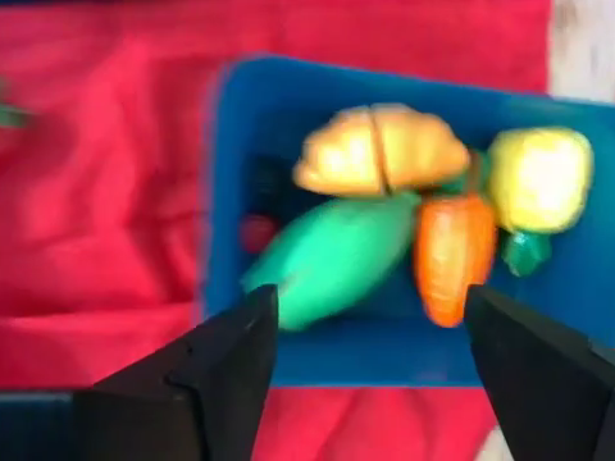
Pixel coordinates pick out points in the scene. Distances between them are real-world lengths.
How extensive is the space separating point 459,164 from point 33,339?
0.23 m

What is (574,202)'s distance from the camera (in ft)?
0.61

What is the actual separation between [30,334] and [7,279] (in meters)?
0.03

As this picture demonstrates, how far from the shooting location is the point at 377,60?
0.22m

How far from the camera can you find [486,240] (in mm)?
190

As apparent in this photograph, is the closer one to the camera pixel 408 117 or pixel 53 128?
pixel 408 117

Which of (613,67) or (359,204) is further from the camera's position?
(613,67)

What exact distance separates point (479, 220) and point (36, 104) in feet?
0.70

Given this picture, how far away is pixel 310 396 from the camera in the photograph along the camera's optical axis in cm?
24.3

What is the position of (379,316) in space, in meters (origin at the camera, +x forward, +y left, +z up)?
(0.227, -0.040, -0.048)

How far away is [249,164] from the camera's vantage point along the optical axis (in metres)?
0.20

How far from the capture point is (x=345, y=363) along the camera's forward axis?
18.7 centimetres

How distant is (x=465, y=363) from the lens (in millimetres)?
192

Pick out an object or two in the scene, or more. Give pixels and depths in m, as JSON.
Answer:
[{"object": "red-orange carrot", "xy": [454, 250], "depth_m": 0.185}]

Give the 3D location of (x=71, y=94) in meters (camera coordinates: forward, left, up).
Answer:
(0.205, 0.111, 0.064)

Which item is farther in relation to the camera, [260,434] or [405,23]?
[260,434]

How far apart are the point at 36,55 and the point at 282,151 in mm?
120

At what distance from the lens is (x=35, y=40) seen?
0.654 feet
